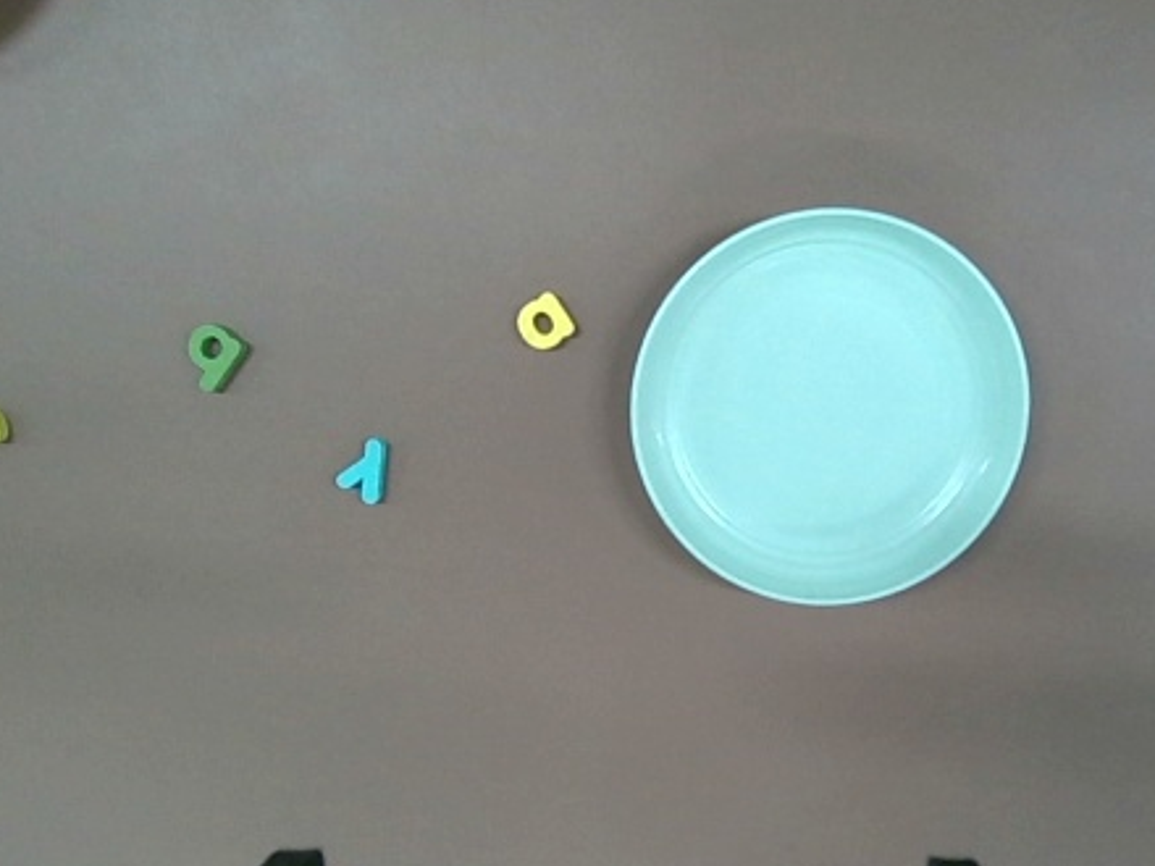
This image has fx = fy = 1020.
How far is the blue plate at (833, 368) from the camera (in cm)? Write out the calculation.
True span ≈ 19.8 cm
Opposite edges: (631, 405), (1027, 405)
Span in pixels = 1027 - 631 = 396 px
Distance from the camera = focal length * true span / span in pixels = 1020 * 19.8 / 396 = 51.0 cm
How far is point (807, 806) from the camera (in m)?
0.582
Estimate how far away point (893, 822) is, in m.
0.583
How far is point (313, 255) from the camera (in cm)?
51.4
